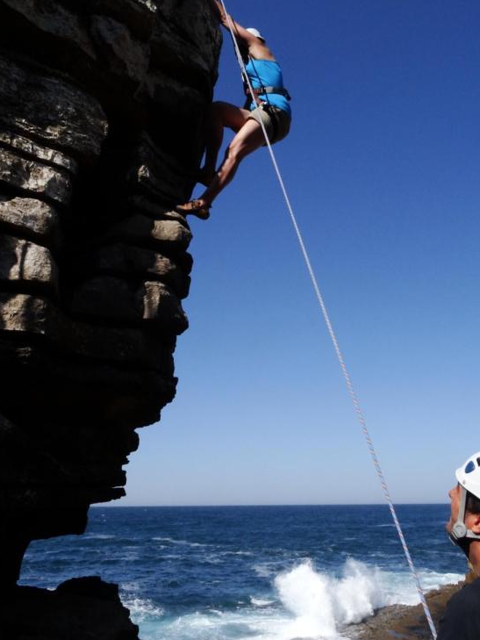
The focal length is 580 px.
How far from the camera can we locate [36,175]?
6265 mm

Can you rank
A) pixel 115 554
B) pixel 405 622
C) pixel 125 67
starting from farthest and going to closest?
pixel 115 554 > pixel 405 622 > pixel 125 67

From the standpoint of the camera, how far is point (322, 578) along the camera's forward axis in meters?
31.8

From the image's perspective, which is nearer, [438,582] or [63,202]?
[63,202]

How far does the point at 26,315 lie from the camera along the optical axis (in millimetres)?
5882

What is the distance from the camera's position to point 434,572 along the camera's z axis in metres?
36.8

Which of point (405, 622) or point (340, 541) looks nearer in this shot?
point (405, 622)

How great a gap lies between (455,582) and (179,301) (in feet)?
94.0

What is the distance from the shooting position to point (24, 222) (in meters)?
6.08

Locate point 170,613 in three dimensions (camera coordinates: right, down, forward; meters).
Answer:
(-3.00, 12.69, 25.66)

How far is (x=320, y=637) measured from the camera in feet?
66.8

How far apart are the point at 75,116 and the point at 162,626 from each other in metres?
22.0

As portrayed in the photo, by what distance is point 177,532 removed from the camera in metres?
78.5

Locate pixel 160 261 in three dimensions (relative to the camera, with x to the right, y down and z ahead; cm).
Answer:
(-101, -75, 731)

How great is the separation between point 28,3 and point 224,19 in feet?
11.4

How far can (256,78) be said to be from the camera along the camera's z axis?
8.82 metres

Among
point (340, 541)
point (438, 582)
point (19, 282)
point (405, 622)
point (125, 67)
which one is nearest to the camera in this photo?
point (19, 282)

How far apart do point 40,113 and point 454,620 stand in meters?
6.29

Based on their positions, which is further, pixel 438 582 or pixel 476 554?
pixel 438 582

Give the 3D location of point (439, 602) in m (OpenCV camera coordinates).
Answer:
(7.97, 11.27, 23.31)

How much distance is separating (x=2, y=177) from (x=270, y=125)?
13.9 feet

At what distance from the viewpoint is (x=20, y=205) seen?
20.0 feet

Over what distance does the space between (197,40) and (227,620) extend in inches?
906
